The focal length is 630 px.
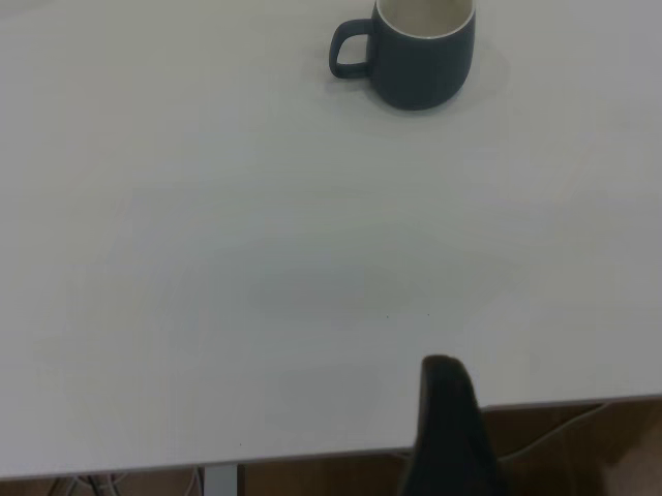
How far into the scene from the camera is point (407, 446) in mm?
93

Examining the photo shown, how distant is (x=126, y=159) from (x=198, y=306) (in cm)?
15.7

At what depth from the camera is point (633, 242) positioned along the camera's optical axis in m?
0.515

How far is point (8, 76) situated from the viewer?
599mm

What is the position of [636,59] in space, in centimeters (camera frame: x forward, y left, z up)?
(59.8, -27.9, 18.4)

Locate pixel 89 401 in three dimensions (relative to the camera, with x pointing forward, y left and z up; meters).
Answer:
(0.467, 0.181, -0.107)

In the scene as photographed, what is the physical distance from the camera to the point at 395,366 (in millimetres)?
472

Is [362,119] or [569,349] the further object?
[362,119]

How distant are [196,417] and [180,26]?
1.254ft

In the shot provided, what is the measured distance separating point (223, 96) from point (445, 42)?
20.8 cm

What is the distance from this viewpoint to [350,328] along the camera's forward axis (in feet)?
1.597

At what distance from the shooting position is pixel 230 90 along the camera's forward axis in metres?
0.589

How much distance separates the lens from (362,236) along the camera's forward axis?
0.521 meters

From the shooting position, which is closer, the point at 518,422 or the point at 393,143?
the point at 393,143

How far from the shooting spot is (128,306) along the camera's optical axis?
0.498 meters

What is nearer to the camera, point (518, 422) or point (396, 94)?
point (396, 94)

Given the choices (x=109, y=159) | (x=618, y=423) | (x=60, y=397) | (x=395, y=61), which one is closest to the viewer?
(x=60, y=397)

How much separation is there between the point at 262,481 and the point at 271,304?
0.836 metres

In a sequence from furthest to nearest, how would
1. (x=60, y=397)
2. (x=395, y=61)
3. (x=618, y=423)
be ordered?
1. (x=618, y=423)
2. (x=395, y=61)
3. (x=60, y=397)

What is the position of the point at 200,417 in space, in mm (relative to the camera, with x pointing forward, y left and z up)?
(460, 100, -118)

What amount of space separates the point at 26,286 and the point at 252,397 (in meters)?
0.205

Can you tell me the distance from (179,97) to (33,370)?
0.881 feet

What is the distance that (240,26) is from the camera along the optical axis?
0.622m
